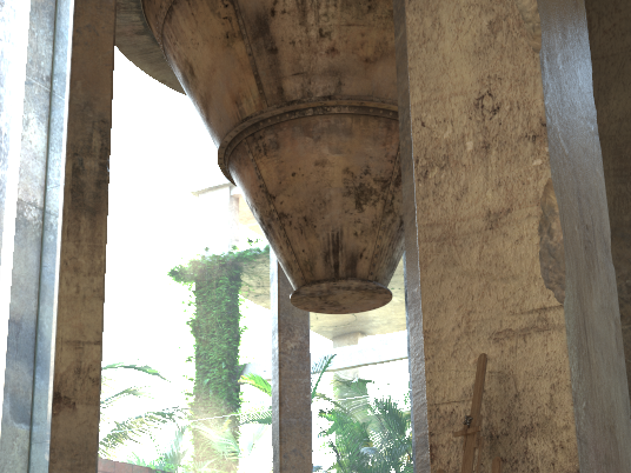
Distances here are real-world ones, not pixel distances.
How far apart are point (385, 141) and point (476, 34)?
3164mm

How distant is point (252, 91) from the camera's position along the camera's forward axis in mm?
8074

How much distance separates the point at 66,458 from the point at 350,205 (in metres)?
2.80

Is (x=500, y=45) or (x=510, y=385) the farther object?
(x=500, y=45)

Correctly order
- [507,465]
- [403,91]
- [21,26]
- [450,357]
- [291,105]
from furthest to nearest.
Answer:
[21,26], [291,105], [403,91], [450,357], [507,465]

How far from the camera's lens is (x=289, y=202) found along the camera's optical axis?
806 centimetres

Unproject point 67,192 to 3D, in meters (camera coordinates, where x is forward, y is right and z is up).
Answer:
(7.82, -1.85, 0.32)

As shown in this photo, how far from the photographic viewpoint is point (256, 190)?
326 inches

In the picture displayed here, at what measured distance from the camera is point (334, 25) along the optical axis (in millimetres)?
7829

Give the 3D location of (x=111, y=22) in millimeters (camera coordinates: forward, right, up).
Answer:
(8438, -1626, 1693)

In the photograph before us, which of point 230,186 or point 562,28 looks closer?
point 562,28

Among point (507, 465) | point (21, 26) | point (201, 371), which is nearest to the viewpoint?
point (507, 465)

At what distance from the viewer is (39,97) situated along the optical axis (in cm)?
1463

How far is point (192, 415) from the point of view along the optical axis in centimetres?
4374

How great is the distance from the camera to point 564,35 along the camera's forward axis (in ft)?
17.0

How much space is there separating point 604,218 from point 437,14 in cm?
134

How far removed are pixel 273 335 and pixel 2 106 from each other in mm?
3953

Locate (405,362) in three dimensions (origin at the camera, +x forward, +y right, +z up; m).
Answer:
(23.44, 2.06, -2.89)

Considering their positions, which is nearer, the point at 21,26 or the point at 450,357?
the point at 450,357

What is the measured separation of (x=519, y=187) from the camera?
4.46m

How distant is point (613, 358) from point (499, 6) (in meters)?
1.72

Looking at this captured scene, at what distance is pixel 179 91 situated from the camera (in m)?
10.5

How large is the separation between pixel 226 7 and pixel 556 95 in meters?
3.90
